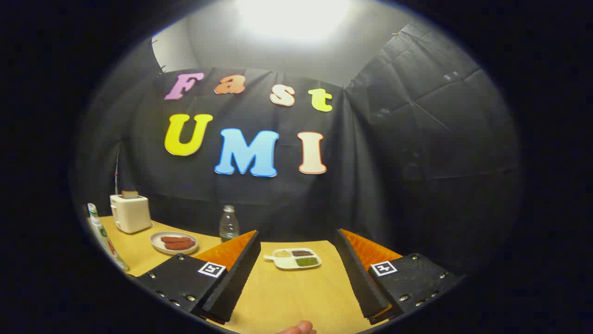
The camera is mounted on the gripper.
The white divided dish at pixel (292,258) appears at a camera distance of 411 mm.
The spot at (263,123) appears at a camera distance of 813 mm.
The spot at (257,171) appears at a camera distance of 761 mm.
